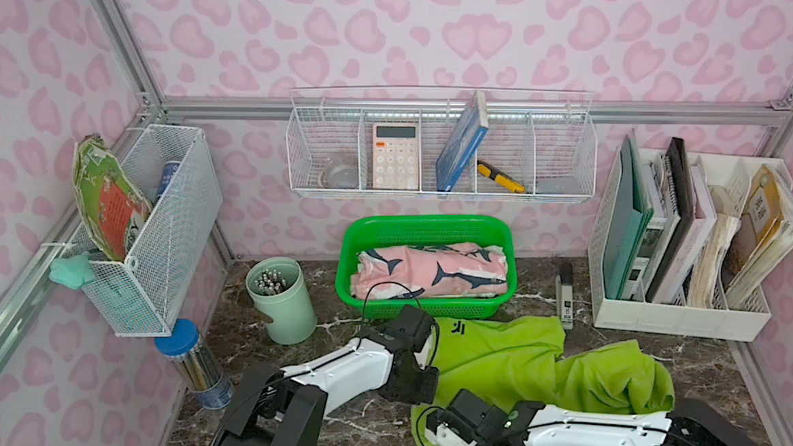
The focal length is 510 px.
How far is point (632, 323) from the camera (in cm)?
108.1
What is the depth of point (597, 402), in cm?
94.7
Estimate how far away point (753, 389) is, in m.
1.021
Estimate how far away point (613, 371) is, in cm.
97.0
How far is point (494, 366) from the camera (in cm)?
100.8
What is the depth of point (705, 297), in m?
1.006
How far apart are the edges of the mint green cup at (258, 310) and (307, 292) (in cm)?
10.9
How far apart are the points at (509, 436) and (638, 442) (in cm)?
17.3
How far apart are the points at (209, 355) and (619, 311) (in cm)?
78.6
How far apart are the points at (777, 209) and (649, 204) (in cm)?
29.6
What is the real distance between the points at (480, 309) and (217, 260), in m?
0.657
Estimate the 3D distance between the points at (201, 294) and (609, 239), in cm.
92.4
